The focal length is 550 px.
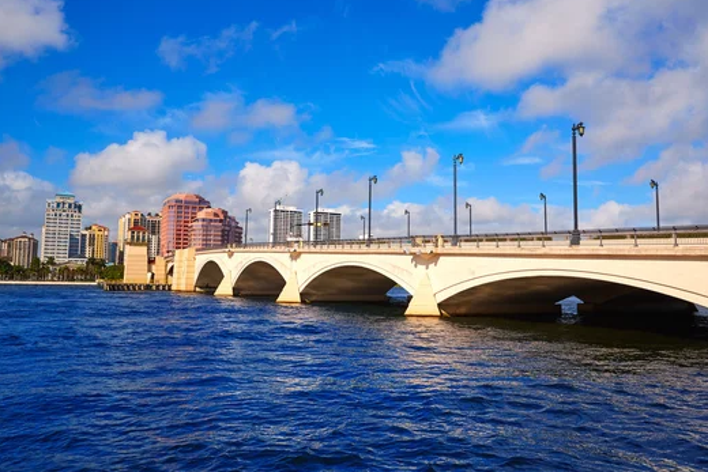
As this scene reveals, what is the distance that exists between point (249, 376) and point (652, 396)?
543 inches

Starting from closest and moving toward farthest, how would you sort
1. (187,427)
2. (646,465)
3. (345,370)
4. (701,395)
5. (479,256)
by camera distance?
(646,465) < (187,427) < (701,395) < (345,370) < (479,256)

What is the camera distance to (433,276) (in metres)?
40.0

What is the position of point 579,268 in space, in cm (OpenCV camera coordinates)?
(1149, 168, 2798)

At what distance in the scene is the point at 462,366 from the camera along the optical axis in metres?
22.1

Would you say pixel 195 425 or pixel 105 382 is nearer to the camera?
pixel 195 425

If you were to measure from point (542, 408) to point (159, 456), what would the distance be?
10.2 m

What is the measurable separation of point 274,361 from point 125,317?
96.2 ft

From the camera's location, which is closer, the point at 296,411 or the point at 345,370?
the point at 296,411

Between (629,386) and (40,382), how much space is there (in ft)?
66.2

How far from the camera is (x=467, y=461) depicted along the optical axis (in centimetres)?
1156

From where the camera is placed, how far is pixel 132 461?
11605 millimetres

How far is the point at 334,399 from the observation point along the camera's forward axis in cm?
1726

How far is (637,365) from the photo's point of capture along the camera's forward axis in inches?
881

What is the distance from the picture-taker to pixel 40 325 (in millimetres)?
40298

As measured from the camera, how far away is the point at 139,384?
63.8ft

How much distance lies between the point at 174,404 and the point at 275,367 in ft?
21.5

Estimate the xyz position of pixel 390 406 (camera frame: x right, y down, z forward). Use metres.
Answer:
(1.06, 4.99, 16.25)

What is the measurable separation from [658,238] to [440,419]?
52.3 feet

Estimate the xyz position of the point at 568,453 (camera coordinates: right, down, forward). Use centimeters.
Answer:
(466, 473, 1196)

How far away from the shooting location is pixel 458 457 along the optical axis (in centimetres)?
1182

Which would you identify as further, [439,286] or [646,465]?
[439,286]

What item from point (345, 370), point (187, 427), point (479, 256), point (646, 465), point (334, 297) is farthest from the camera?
point (334, 297)
